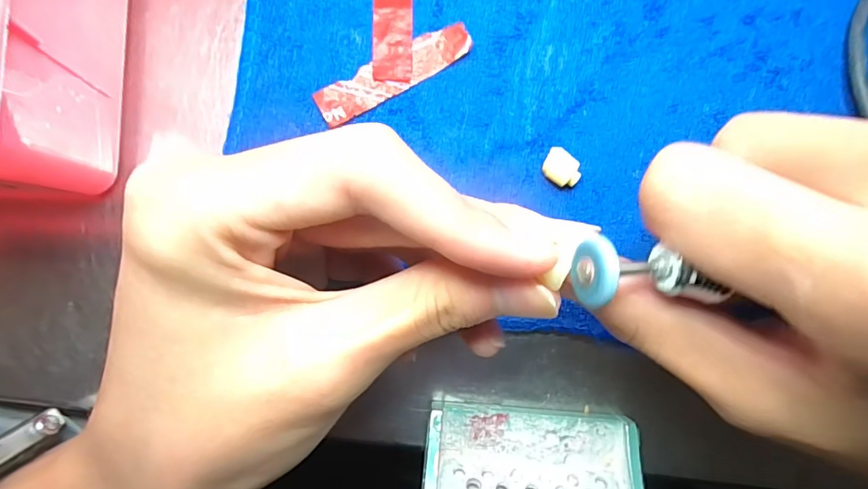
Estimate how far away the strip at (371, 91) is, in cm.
17.2
